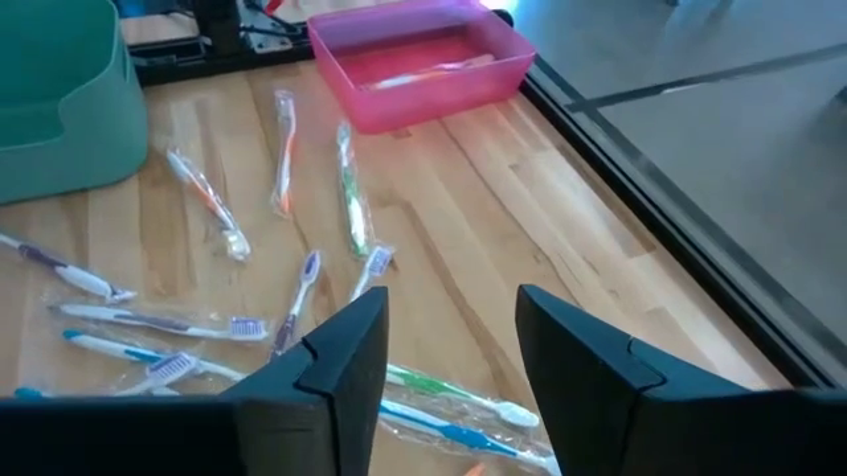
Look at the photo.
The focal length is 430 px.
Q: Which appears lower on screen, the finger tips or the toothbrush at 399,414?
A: the toothbrush at 399,414
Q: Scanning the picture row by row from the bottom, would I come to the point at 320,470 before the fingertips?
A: yes
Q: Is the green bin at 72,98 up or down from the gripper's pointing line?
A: up
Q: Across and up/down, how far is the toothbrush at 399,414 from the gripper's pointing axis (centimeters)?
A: 3 cm to the left and 19 cm down
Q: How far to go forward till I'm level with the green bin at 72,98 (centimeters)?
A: 28 cm
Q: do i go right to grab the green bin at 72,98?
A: no
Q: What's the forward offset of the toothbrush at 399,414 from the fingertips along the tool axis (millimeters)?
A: 160 mm
